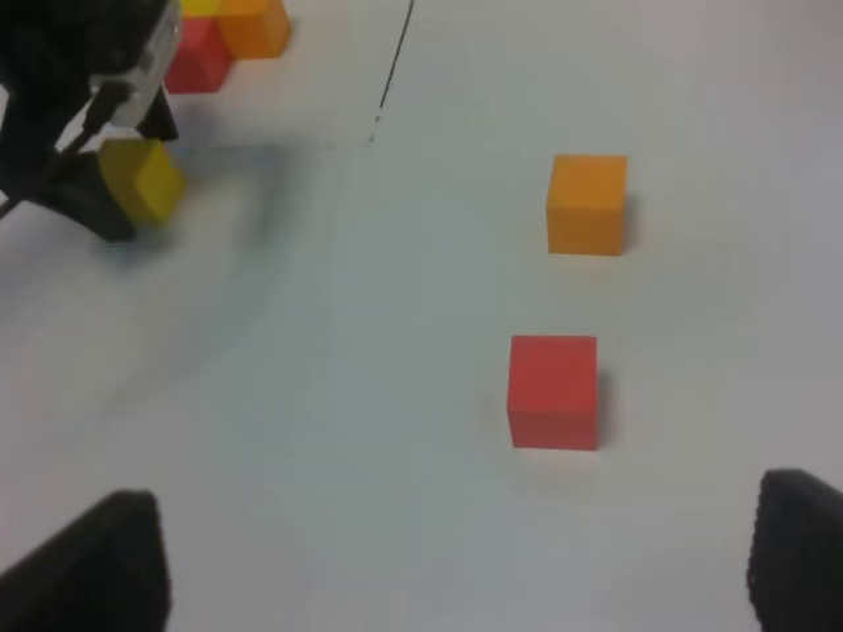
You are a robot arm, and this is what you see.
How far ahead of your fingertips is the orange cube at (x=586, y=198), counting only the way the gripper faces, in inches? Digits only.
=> 12.6
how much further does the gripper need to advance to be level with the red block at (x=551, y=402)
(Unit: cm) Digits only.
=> 21.8
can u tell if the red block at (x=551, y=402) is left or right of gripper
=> right
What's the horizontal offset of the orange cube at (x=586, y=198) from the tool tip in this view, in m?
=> right: 0.094
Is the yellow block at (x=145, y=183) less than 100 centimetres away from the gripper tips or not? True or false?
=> True.
